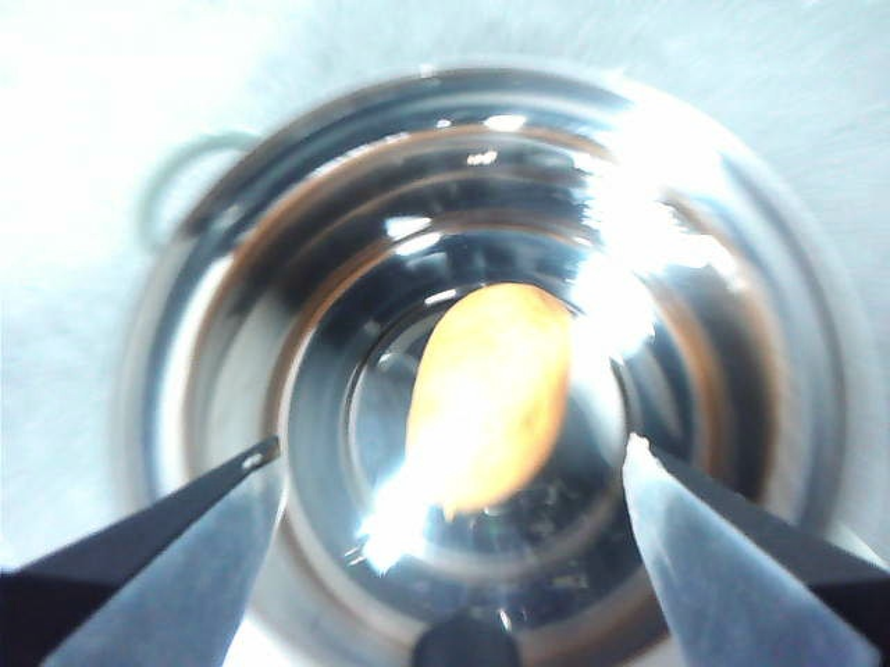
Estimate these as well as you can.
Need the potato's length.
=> 8.9cm end to end.
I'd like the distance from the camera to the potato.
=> Looks like 22.3cm.
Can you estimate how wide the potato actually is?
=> Around 5.8cm, I'd say.
